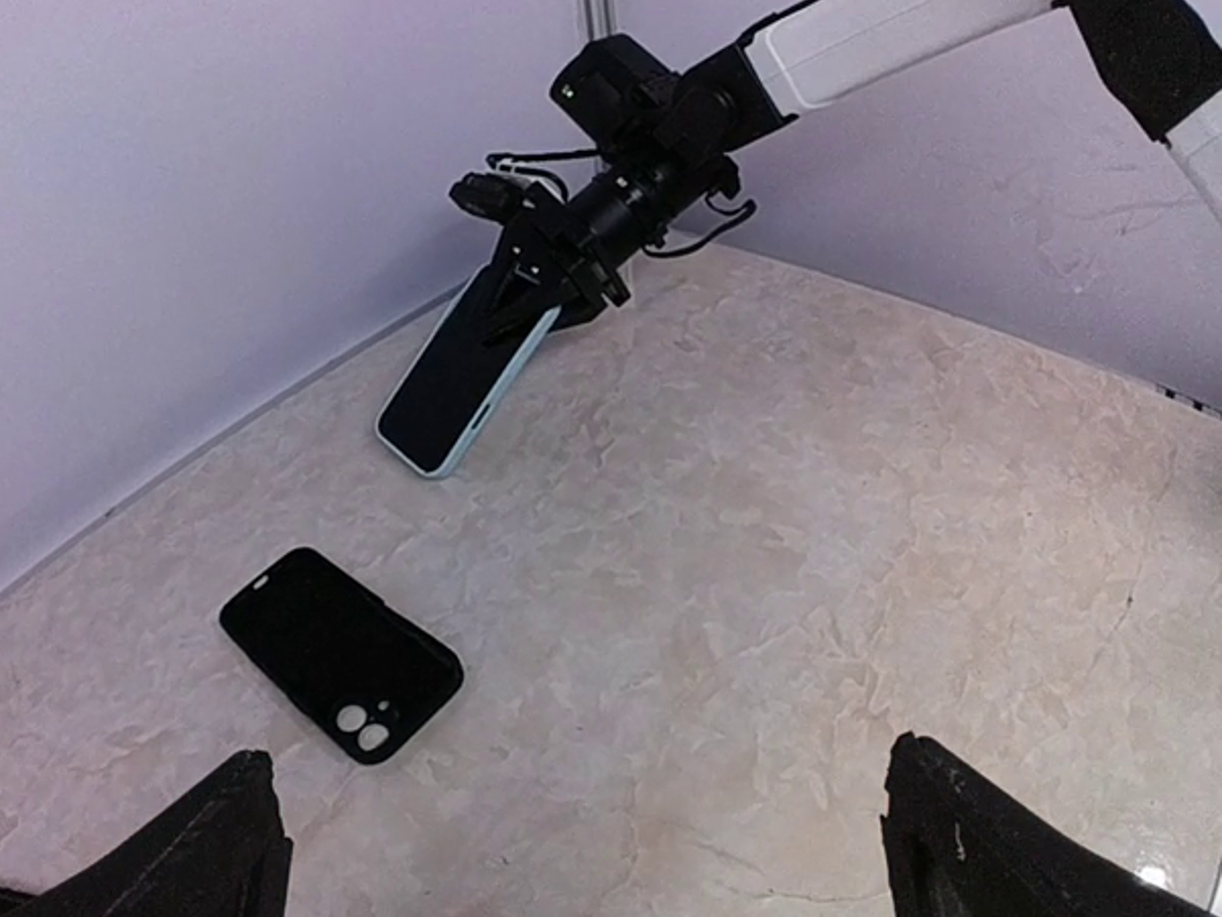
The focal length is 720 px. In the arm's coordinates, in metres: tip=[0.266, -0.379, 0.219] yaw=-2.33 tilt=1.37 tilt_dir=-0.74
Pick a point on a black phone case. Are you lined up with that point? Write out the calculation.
Black phone case: at (324, 639)
Where the gripper would land, going straight down: below the image
Gap right in the image: about -0.159 m
Gap up in the image: about 0.184 m
Image right, in the arm's axes = (cos(yaw), sin(yaw)) = (cos(-2.33), sin(-2.33)) = (-0.688, -0.725)
Image up, in the arm's axes = (-sin(yaw), cos(yaw)) = (0.725, -0.688)
Move = gap right * image right + gap up * image up = -0.159 * (-0.688, -0.725) + 0.184 * (0.725, -0.688) = (0.243, -0.011) m
New position = tip + move = (0.266, -0.379) + (0.243, -0.011) = (0.509, -0.390) m
Length of the move = sqrt(0.243^2 + (-0.011)^2) = 0.243 m
Lined up (within 0.02 m)? 0.243 >= 0.02, so no
